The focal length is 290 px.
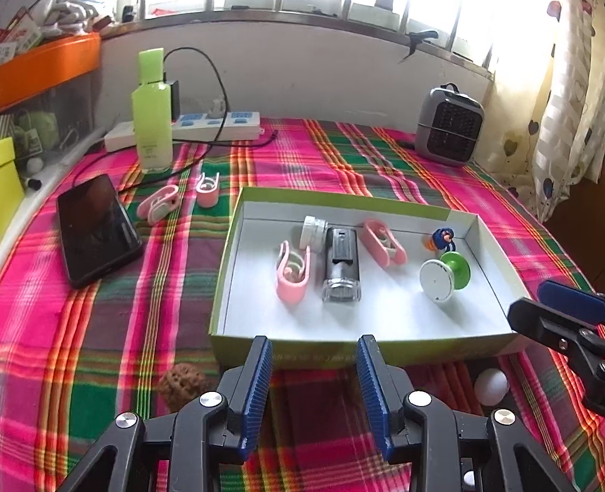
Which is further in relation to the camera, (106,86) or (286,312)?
(106,86)

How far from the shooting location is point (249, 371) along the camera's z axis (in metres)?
0.091

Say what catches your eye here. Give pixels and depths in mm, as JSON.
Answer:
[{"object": "grey heater", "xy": [449, 127], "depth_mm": 413}, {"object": "green bottle", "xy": [152, 110], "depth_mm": 273}, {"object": "white ball", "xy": [492, 385], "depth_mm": 141}, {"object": "walnut", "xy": [177, 385], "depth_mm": 125}, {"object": "black phone", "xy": [95, 228], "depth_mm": 220}, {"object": "green-white spool", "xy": [445, 275], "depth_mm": 198}]

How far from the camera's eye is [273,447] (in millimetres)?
127

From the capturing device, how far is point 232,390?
81mm

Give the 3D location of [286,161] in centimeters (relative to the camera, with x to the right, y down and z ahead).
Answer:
(-2.1, -11.1, 37.0)

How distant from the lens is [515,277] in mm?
203

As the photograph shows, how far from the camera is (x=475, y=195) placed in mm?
394

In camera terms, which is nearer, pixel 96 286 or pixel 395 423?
pixel 395 423

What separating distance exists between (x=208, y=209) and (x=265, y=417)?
19.9 centimetres

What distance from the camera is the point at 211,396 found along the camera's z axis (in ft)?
0.248

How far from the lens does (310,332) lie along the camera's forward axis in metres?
0.183

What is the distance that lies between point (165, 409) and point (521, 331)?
7.90 inches

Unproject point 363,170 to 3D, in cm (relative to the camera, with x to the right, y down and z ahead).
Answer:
(8.2, -10.2, 37.6)

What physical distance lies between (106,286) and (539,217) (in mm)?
805

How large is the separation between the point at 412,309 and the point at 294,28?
565mm

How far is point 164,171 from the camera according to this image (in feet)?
1.071

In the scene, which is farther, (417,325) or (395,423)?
(417,325)
